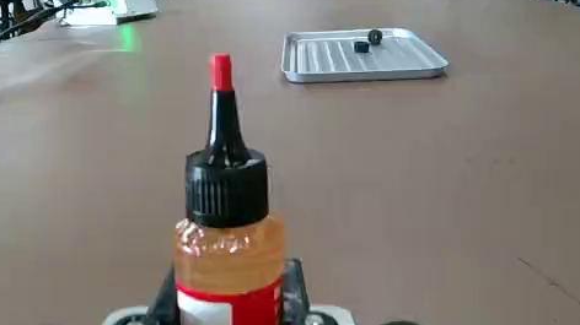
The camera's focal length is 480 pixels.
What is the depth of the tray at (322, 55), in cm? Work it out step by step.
Real size ≈ 20.0 cm
Edge pixels: (282, 57), (435, 52)
Size in the image = √((435 - 282)² + (57 - 52)²) = 153 px
Distance from the camera = focal length × real size / size in the image = 480 × 20.0 / 153 = 62.7 cm
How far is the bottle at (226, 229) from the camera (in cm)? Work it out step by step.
Real size ≈ 2.7 cm
Edge pixels: (176, 229), (283, 229)
Size in the image = 283 - 176 = 107 px
Distance from the camera = focal length × real size / size in the image = 480 × 2.7 / 107 = 12.1 cm
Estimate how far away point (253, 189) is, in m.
0.117
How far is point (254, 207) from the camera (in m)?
0.117
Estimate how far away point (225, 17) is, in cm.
110.4
